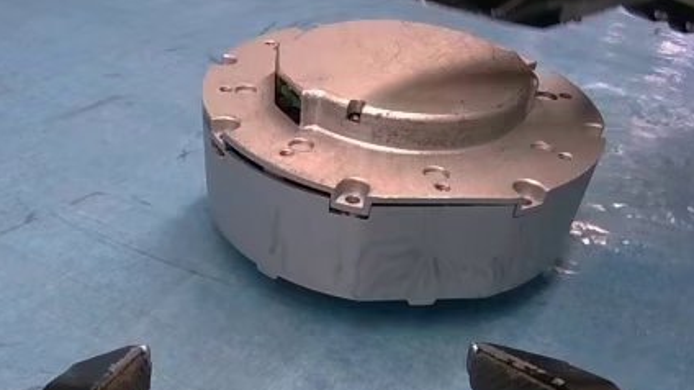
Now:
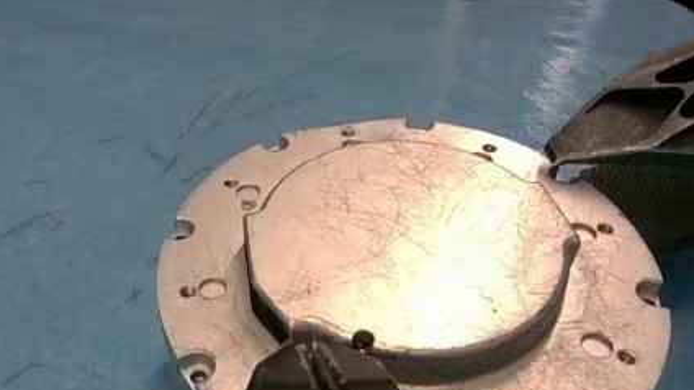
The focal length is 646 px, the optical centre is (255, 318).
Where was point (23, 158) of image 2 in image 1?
[104, 59]
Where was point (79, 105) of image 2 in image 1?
[156, 25]
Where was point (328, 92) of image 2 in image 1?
hidden
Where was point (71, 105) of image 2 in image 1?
[149, 24]
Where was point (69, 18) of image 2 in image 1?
out of view
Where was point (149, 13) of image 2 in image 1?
out of view
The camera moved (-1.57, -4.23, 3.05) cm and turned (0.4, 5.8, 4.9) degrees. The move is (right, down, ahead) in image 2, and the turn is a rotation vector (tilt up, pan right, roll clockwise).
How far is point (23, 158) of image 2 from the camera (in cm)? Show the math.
In image 1: (104, 59)
Lens distortion: small
With the camera's turn undone = (104, 59) rotated by (-0.4, -5.8, -4.9) degrees = (11, 73)
Parallax in y = 73 - 158 = -85 px
Pixels from centre = 73 - 318 = -245 px
Depth = (focal length * move down - pixels from centre * move ahead) / parallax = (646 * (-4.23) - (-245) * 3.05) / (-85) = (-2732.58 - (-747.25)) / (-85) = -1985.33 / (-85) = 23.4 cm
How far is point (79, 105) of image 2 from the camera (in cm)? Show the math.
In image 1: (156, 25)
Lens distortion: small
With the camera's turn undone = (156, 25) rotated by (-0.4, -5.8, -4.9) degrees = (63, 36)
Parallax in y = 36 - 105 = -69 px
Pixels from centre = 36 - 318 = -282 px
Depth = (focal length * move down - pixels from centre * move ahead) / parallax = (646 * (-4.23) - (-282) * 3.05) / (-69) = (-2732.58 - (-860.1)) / (-69) = -1872.48 / (-69) = 27.1 cm
